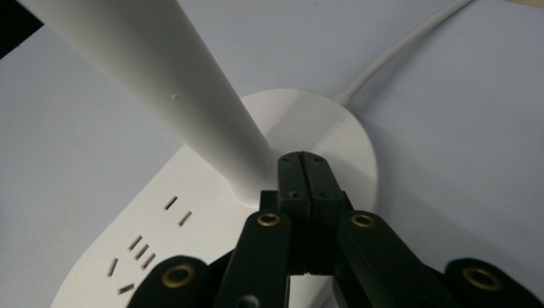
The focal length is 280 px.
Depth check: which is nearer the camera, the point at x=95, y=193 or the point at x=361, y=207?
the point at x=361, y=207
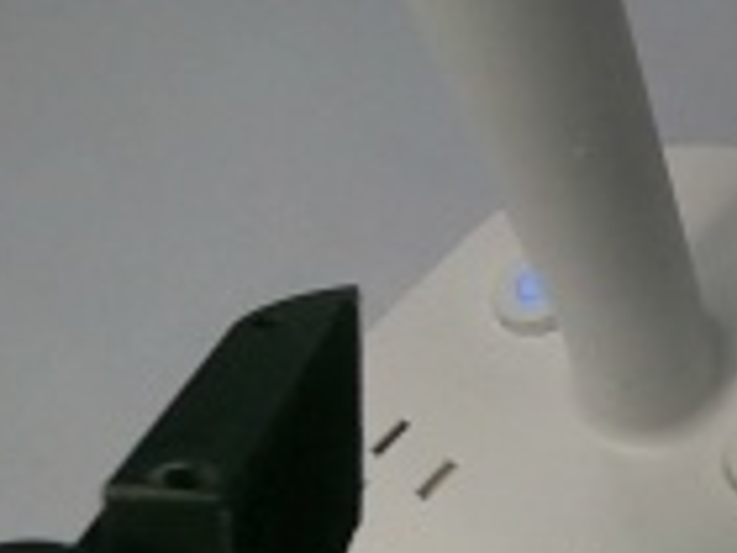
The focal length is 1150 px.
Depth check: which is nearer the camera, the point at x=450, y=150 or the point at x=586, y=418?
the point at x=586, y=418
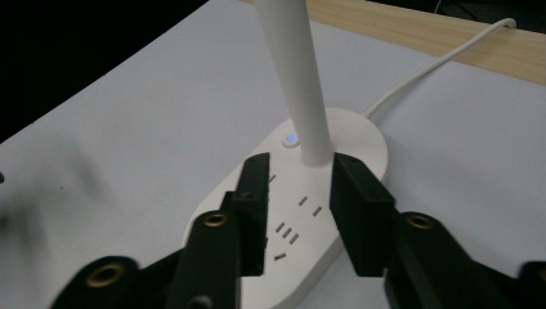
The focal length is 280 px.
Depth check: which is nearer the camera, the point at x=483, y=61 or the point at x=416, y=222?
the point at x=416, y=222
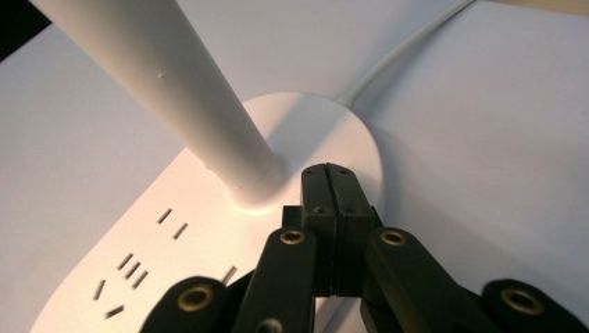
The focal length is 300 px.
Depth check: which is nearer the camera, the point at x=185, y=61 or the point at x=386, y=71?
the point at x=185, y=61
